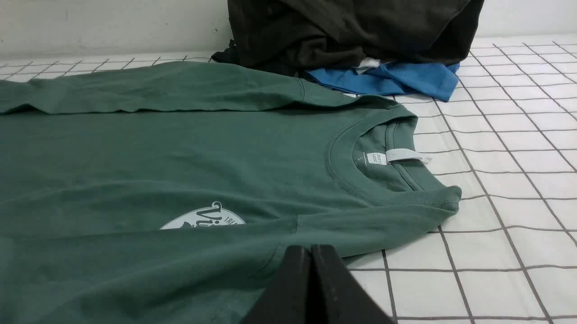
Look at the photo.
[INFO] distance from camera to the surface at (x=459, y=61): 63.8 centimetres
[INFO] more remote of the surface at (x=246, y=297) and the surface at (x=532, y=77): the surface at (x=532, y=77)
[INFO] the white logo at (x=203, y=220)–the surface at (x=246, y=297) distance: 9.6 centimetres
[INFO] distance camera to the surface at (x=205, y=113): 53.4 centimetres
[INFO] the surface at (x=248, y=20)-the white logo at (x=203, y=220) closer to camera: the white logo at (x=203, y=220)
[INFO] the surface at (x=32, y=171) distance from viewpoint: 43.0 centimetres
